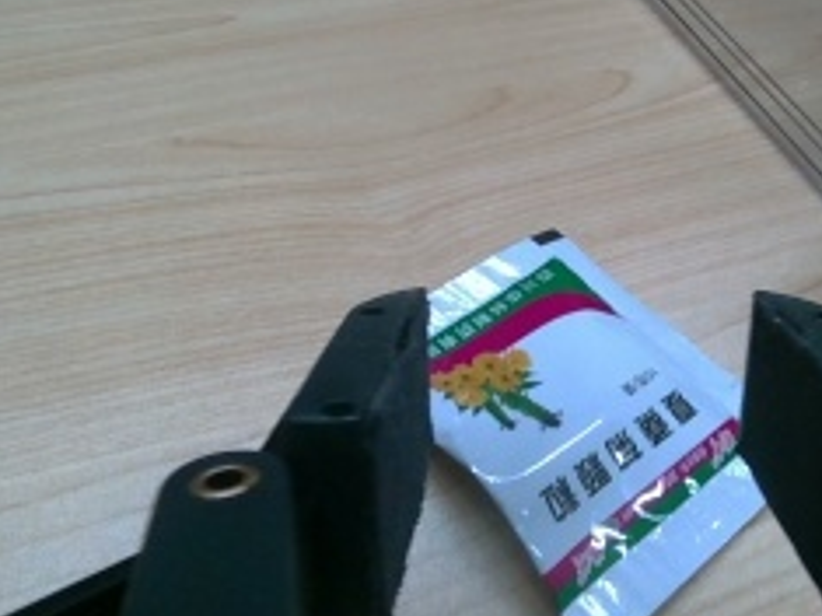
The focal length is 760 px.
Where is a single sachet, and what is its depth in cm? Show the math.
Pixel: (585, 428)
Endpoints: (483, 264), (699, 570)
Size in pixels = √((699 - 483)² + (570 - 264)²) = 375 px
Physical size ≈ 8.3 cm
Distance from the camera = focal length × physical size / size in pixels = 760 × 8.3 / 375 = 16.8 cm
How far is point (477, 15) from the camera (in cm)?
26.1
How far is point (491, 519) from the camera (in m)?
0.15
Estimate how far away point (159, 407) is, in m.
0.16
